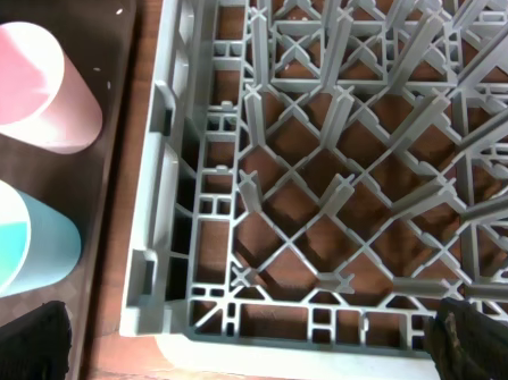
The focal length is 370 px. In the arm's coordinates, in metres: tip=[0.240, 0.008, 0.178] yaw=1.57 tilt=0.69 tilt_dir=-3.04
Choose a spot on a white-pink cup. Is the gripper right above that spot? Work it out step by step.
White-pink cup: at (44, 112)
Where the gripper would land: (265, 307)
Gap right in the picture: about -0.137 m
Gap up in the picture: about 0.121 m
Picture right, in the arm's axes = (cos(yaw), sin(yaw)) = (cos(1.57), sin(1.57)) = (0.001, 1.000)
Picture up, in the arm's axes = (-sin(yaw), cos(yaw)) = (-1.000, 0.001)
Move = gap right * picture right + gap up * picture up = -0.137 * (0.001, 1.000) + 0.121 * (-1.000, 0.001) = (-0.121, -0.137) m
New position = tip + move = (0.240, 0.008) + (-0.121, -0.137) = (0.119, -0.129) m
Length of the move = sqrt((-0.121)^2 + (-0.137)^2) = 0.183 m
Lined up (within 0.02 m)? 0.183 >= 0.02, so no
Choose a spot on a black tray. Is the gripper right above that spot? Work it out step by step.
Black tray: at (64, 180)
Where the gripper would land: (265, 307)
Gap right in the picture: about -0.168 m
Gap up in the picture: about 0.101 m
Picture right, in the arm's axes = (cos(yaw), sin(yaw)) = (cos(1.57), sin(1.57)) = (0.001, 1.000)
Picture up, in the arm's axes = (-sin(yaw), cos(yaw)) = (-1.000, 0.001)
Move = gap right * picture right + gap up * picture up = -0.168 * (0.001, 1.000) + 0.101 * (-1.000, 0.001) = (-0.101, -0.168) m
New position = tip + move = (0.240, 0.008) + (-0.101, -0.168) = (0.139, -0.160) m
Length of the move = sqrt((-0.101)^2 + (-0.168)^2) = 0.196 m
Lined up (within 0.02 m)? 0.196 >= 0.02, so no
